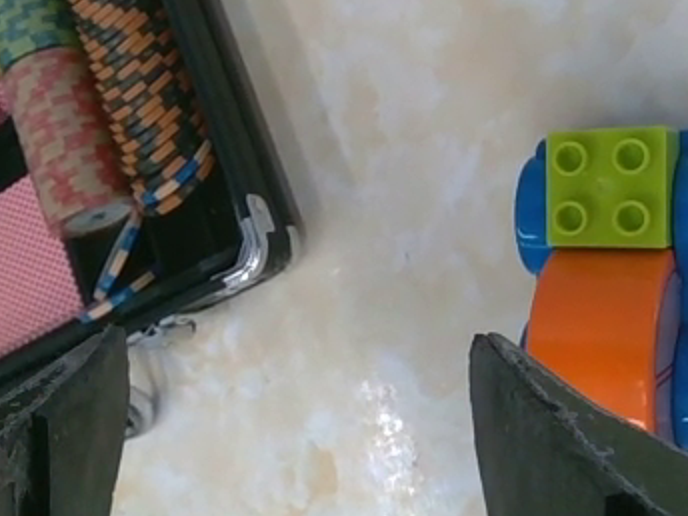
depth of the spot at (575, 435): 10 centimeters
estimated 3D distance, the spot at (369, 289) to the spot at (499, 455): 19 centimeters
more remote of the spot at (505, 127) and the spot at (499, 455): The spot at (505, 127)
